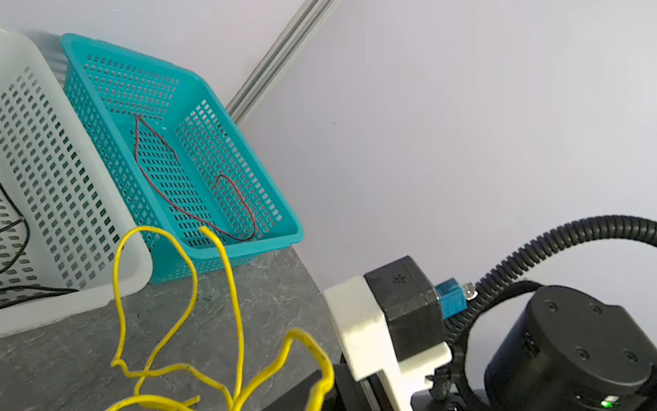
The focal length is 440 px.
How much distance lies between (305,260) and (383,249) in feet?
0.550

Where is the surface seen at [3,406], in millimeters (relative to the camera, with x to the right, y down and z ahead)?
(-269, 155, 363)

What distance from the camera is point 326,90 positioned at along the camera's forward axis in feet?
2.895

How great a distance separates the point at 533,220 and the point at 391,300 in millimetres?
609

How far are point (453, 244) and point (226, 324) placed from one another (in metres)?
0.404

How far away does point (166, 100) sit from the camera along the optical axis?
75.5 cm

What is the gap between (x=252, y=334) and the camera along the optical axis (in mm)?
624

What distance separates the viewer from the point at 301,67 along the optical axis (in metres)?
0.907

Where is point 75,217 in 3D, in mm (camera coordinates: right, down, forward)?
(-262, 11, 454)

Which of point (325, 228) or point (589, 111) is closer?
point (589, 111)

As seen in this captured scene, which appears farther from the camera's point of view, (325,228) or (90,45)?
(325,228)

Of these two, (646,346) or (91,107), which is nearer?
(646,346)

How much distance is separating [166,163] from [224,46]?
0.826 feet

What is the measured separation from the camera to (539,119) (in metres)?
0.712

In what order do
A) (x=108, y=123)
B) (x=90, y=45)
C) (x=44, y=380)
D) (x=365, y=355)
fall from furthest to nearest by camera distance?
(x=90, y=45) > (x=108, y=123) > (x=44, y=380) > (x=365, y=355)

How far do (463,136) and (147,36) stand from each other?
546 mm

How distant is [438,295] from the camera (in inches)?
7.82

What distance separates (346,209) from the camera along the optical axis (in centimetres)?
86.9

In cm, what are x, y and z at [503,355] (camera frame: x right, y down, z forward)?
(9.3, 7.4, 24.3)

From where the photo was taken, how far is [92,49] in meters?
0.601

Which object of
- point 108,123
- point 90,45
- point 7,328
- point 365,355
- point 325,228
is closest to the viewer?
point 365,355

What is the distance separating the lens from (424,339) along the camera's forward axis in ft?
0.642

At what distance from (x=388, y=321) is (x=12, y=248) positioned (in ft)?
1.415
